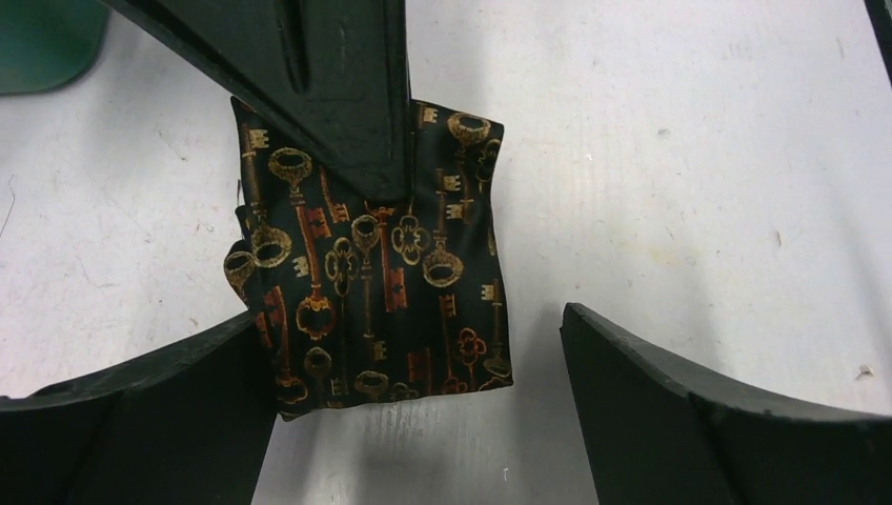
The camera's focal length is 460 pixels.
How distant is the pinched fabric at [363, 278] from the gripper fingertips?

About 3.9 cm from the pinched fabric at [363, 278].

